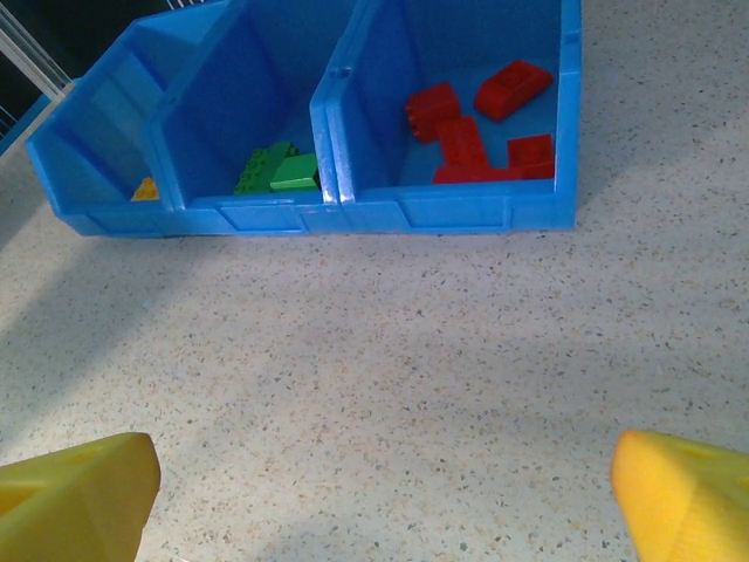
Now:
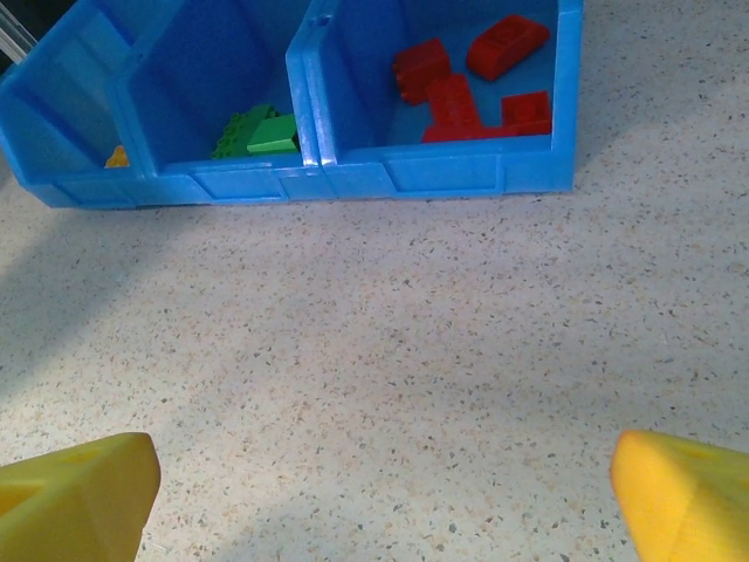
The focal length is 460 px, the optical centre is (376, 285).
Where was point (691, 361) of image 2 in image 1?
[685, 390]
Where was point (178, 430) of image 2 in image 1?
[203, 450]
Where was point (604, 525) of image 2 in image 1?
[605, 545]
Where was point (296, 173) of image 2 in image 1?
[317, 210]
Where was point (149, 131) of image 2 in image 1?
[179, 168]
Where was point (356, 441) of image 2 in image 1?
[372, 463]
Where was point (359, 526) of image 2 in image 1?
[376, 543]
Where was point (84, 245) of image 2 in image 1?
[112, 271]
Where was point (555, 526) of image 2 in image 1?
[559, 545]
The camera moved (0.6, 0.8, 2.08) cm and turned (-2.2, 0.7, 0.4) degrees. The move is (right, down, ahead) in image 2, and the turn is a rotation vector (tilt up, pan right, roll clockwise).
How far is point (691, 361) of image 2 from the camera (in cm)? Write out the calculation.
Match in image 1: (685, 390)
Lens distortion: small
Without the rotation = (685, 390) rotated by (2.2, -0.7, -0.4) degrees = (675, 369)
Disparity in x = 675 - 691 = -16 px
Pixels from centre = 675 - 376 = 299 px
Depth = (focal length * move right - pixels from centre * move ahead) / disparity = (460 * 0.6 - 299 * 2.08) / (-16) = (276 - 621.92) / (-16) = -345.92 / (-16) = 21.6 cm
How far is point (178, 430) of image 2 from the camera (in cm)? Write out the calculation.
Match in image 1: (203, 450)
Lens distortion: small
Without the rotation = (203, 450) rotated by (2.2, -0.7, -0.4) degrees = (200, 432)
Disparity in x = 200 - 178 = 22 px
Pixels from centre = 200 - 376 = -176 px
Depth = (focal length * move right - pixels from centre * move ahead) / disparity = (460 * 0.6 - (-176) * 2.08) / 22 = (276 - (-366.08)) / 22 = 642.08 / 22 = 29.2 cm
